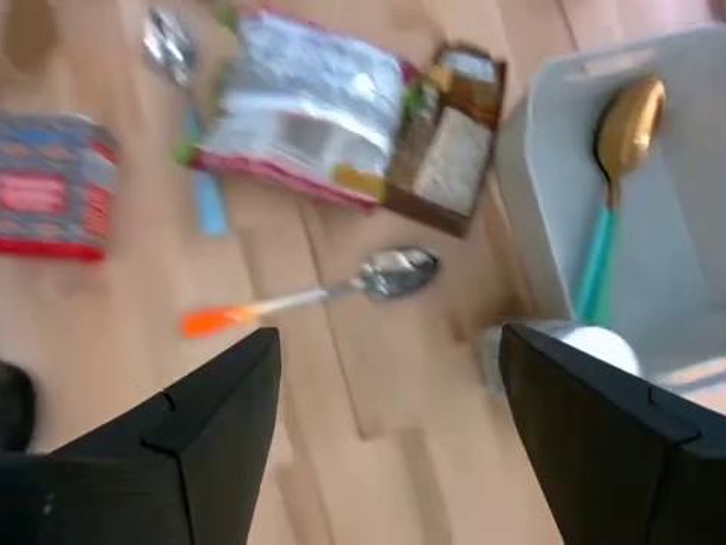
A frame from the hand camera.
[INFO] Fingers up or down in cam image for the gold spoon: up
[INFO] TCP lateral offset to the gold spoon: right: 17.0 centimetres
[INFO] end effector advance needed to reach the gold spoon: 23.8 centimetres
